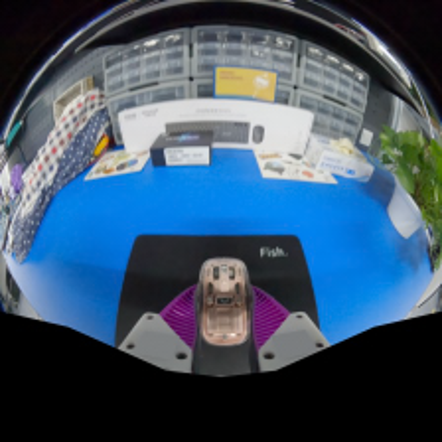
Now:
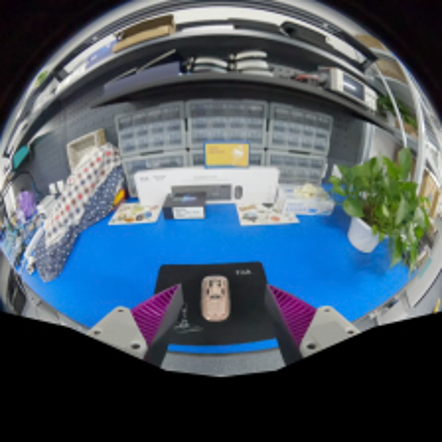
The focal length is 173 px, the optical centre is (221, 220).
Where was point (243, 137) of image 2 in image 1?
[267, 67]
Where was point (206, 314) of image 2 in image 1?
[208, 333]
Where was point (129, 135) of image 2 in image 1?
[117, 71]
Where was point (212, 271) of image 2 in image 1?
[219, 248]
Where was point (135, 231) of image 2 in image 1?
[113, 185]
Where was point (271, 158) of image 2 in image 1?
[301, 100]
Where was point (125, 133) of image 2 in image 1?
[112, 69]
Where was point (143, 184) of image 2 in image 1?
[128, 123]
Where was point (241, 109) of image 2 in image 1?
[265, 38]
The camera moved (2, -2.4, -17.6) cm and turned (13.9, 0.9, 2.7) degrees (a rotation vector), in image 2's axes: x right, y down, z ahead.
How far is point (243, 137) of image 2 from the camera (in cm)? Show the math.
Match in image 1: (267, 67)
Lens distortion: too large to triangulate
Depth by eye ≈ 57.6 cm
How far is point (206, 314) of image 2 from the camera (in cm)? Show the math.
Match in image 1: (208, 333)
Lens distortion: too large to triangulate
Depth by eye ≈ 30.1 cm
